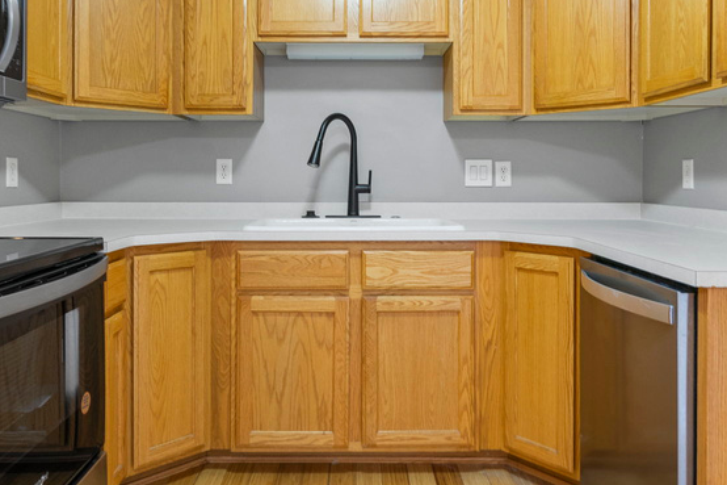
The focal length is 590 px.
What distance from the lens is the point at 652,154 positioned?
2.56 m

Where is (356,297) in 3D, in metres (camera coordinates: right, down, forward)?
(-0.03, 0.19, 2.17)

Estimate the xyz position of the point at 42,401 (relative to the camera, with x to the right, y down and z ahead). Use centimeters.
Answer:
(-76, 37, 143)

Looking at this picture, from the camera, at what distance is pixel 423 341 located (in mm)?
2192

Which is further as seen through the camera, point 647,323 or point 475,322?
point 475,322

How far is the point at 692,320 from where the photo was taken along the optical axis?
4.26 feet

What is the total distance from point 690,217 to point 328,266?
1370 millimetres

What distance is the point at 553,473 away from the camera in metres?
2.13

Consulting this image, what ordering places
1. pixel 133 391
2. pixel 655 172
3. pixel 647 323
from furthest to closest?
pixel 655 172
pixel 133 391
pixel 647 323

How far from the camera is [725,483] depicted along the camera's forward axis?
4.24ft

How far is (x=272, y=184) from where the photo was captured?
2634mm

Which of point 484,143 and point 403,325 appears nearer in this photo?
point 403,325

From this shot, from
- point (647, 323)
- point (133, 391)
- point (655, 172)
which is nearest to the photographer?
point (647, 323)

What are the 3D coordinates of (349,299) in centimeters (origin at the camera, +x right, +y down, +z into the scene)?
(-5, 19, 217)

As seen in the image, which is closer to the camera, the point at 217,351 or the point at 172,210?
the point at 217,351

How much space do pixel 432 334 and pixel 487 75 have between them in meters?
1.04

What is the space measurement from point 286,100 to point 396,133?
0.52 metres

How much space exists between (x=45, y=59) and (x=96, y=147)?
2.44 ft

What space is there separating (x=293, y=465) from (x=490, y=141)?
156 centimetres

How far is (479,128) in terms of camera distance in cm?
262

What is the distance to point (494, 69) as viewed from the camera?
7.60 ft

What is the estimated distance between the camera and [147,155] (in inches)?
102

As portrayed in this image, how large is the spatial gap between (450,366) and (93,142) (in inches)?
70.5
